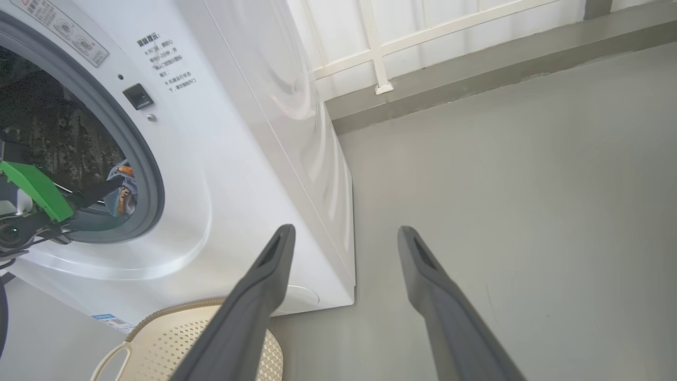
What's the length of the vector from pixel <377, 330> to the writing near <167, 63>?
About 448 mm
How far away from the viewer does the writing near <167, 63> sit?
About 208 mm
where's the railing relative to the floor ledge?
just above the ledge
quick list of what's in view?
washing machine, cream basket, gripper fingers, railing, grey floor
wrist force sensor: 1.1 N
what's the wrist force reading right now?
The wrist force sensor reads 1.1 N.
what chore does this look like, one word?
laundry
